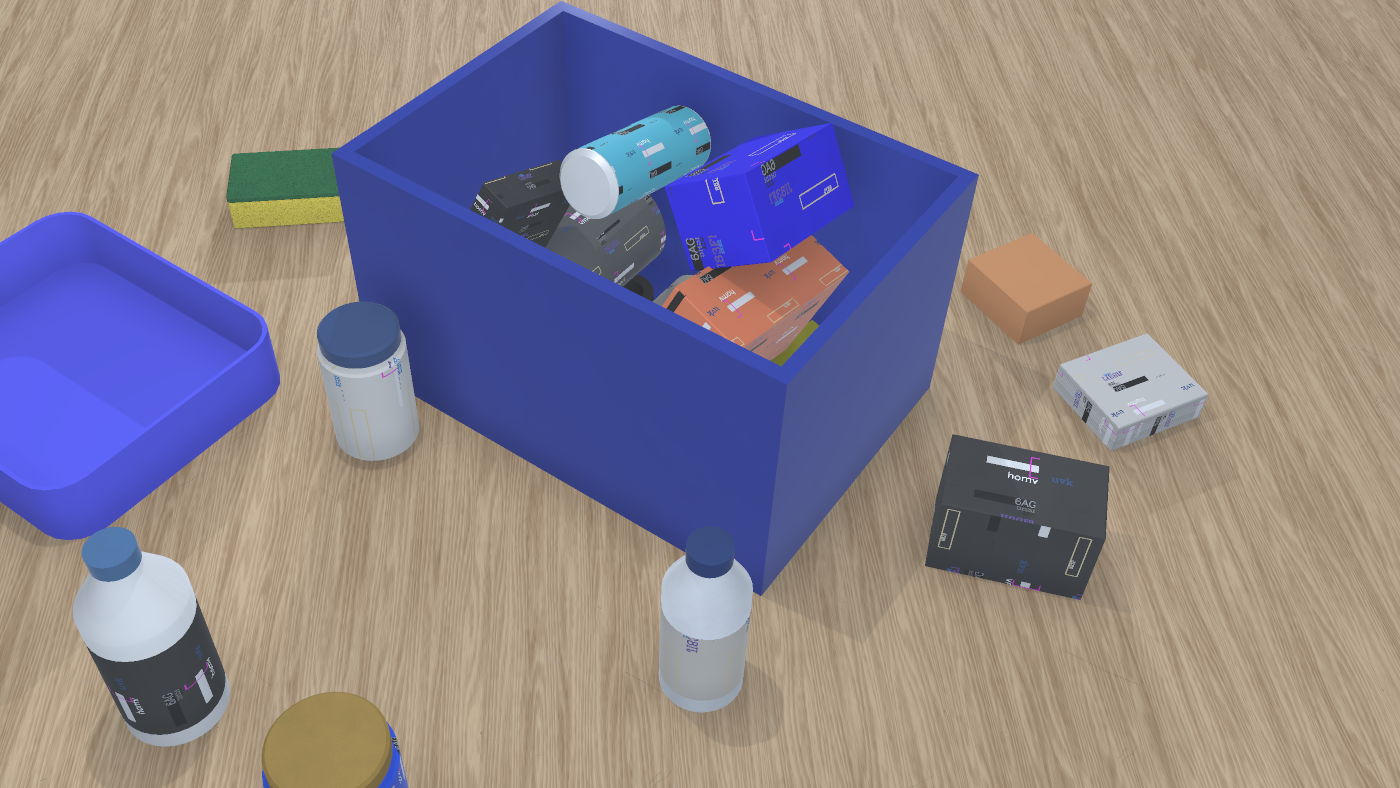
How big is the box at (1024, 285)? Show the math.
Actual size ≈ 9.0 cm
Edges: (988, 252), (1064, 322)
Apparent size = sqrt((1064 - 988)^2 + (322 - 252)^2) = 103 px
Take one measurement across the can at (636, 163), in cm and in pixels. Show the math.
Actual size ≈ 5.1 cm
Edges: (620, 130), (651, 192)
Apparent size = sqrt((651 - 620)^2 + (192 - 130)^2) = 69 px
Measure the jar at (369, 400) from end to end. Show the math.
Actual size ≈ 12.4 cm
Edges: (354, 302), (379, 459)
Apparent size = sqrt((379 - 354)^2 + (459 - 302)^2) = 159 px
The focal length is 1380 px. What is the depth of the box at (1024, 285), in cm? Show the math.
Depth = focal length * actual size / apparent size = 1380 * 9.0 / 103 = 120.6 cm
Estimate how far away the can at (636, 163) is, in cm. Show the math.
Depth = focal length * actual size / apparent size = 1380 * 5.1 / 69 = 102.0 cm
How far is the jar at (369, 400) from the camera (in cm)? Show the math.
Depth = focal length * actual size / apparent size = 1380 * 12.4 / 159 = 107.6 cm
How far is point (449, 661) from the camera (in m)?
0.944
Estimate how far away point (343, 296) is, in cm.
119.2
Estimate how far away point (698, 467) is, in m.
0.940
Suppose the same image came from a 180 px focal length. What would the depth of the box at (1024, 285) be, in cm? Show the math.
Depth = focal length * actual size / apparent size = 180 * 9.0 / 103 = 15.7 cm
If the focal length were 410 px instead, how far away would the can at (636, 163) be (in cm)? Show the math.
Depth = focal length * actual size / apparent size = 410 * 5.1 / 69 = 30.3 cm
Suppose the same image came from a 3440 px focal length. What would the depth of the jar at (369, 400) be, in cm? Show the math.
Depth = focal length * actual size / apparent size = 3440 * 12.4 / 159 = 268.3 cm
